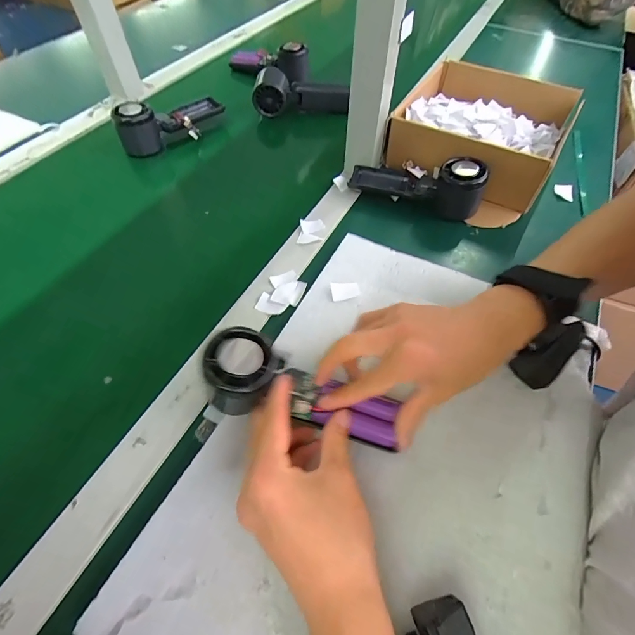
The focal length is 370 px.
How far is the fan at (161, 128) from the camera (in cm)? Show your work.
Opposite edges: (111, 117), (224, 112)
Physical size ≈ 17.1 cm
Apparent size = √((224 - 111)² + (117 - 112)²) = 113 px
Depth = focal length × physical size / apparent size = 370 × 17.1 / 113 = 56.0 cm
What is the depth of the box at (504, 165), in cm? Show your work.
Opposite edges: (545, 81), (474, 227)
Physical size ≈ 23.1 cm
Apparent size = √((545 - 474)² + (227 - 81)²) = 162 px
Depth = focal length × physical size / apparent size = 370 × 23.1 / 162 = 52.8 cm
